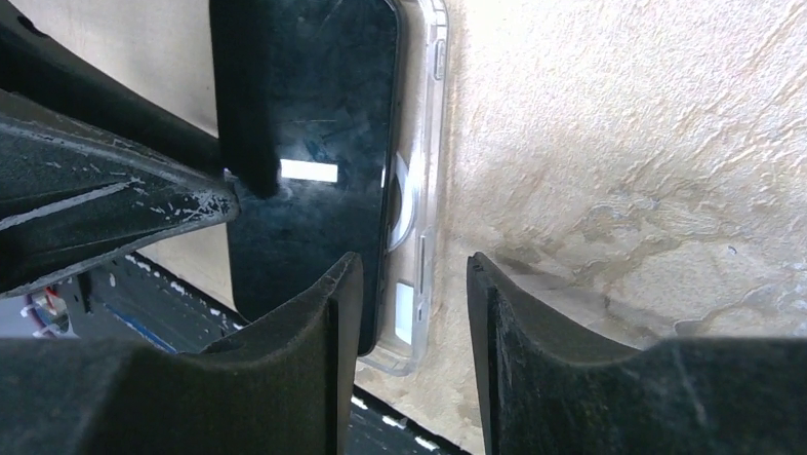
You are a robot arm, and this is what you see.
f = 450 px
To be in line with the phone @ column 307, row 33, the fingertips should slide 3.4 cm left.
Looking through the camera, the case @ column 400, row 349 is about 19.6 cm away.
With respect to the gripper tips, the lateral displacement of the case is 0.7 cm left.
